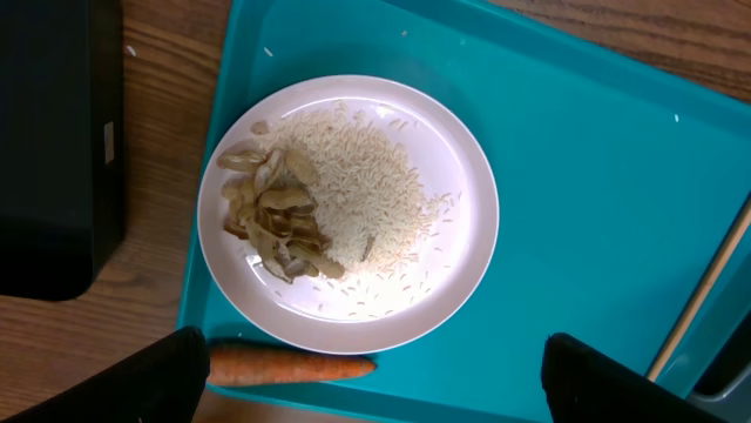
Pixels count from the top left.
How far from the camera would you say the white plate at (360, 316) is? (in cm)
27.9 cm
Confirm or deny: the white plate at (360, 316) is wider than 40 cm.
no
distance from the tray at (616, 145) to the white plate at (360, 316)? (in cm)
21.2 cm
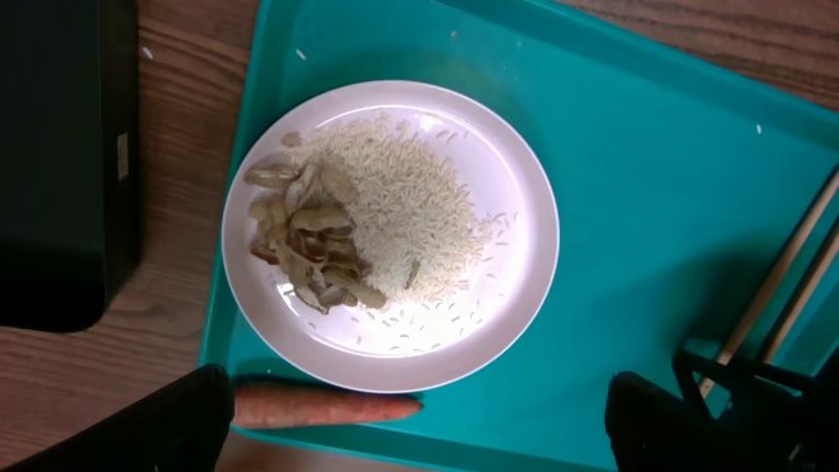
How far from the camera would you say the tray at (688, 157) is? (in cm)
25.1 cm
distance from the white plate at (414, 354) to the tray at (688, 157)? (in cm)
20.7 cm
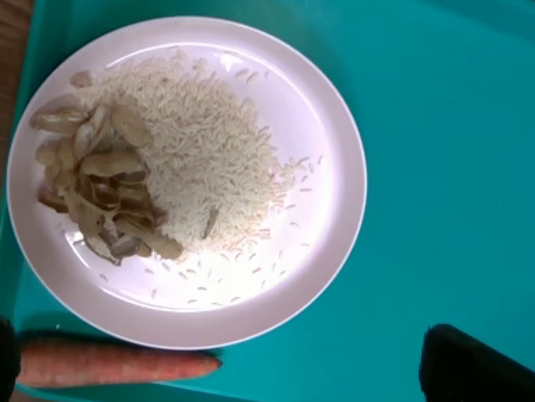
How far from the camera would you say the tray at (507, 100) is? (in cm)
25.3 cm
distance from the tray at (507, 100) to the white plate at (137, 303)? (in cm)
24.3 cm
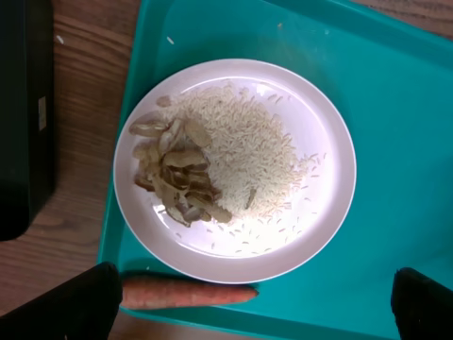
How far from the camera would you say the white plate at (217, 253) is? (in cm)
27.8 cm
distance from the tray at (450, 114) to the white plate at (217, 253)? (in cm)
23.2 cm
